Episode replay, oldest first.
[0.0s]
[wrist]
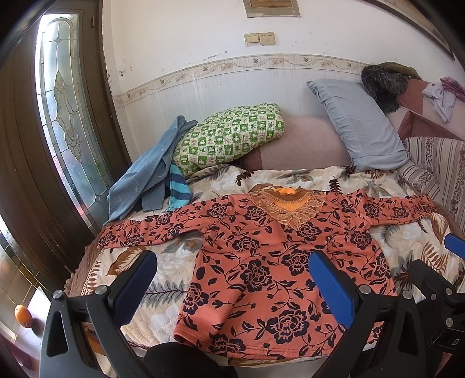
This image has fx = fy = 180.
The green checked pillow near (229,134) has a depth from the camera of 72.1 centimetres.
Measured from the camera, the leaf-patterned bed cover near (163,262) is 42.4 centimetres away.
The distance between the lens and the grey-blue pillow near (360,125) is 60.1 centimetres.
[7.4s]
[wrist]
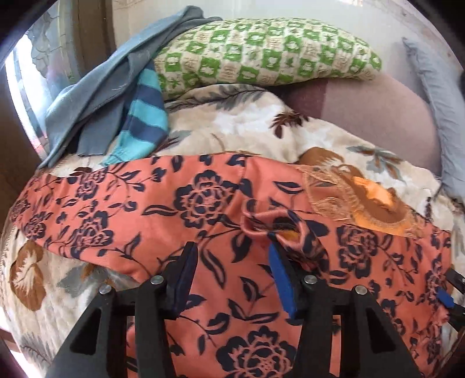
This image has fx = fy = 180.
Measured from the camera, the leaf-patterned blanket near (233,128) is 29.2 centimetres away.
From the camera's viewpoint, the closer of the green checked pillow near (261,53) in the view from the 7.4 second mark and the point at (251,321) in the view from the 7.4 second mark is the point at (251,321) in the view from the 7.4 second mark.
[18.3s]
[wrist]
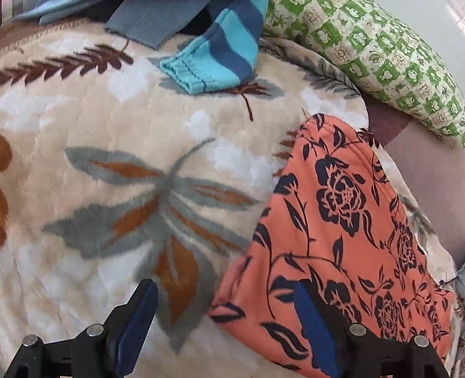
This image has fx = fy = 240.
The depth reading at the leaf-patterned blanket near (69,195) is 13.2 centimetres.
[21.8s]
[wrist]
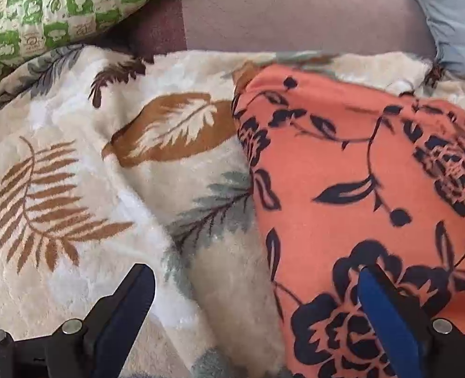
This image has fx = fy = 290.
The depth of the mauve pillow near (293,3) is 38.3 centimetres.
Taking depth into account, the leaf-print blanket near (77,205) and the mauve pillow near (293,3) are 41.5 centimetres apart.
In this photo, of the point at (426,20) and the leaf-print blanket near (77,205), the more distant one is the point at (426,20).
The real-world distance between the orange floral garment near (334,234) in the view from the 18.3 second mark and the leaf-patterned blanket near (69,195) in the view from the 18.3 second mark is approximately 21.4 centimetres.
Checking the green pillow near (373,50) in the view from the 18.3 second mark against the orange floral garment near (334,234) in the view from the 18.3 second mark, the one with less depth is the orange floral garment.
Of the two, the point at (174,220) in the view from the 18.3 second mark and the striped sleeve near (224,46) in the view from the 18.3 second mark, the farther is the striped sleeve near (224,46) in the view from the 18.3 second mark.
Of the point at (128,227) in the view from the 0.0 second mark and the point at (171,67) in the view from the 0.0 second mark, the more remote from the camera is the point at (171,67) in the view from the 0.0 second mark.
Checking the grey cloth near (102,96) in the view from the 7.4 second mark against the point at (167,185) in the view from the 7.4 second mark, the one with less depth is the point at (167,185) in the view from the 7.4 second mark.
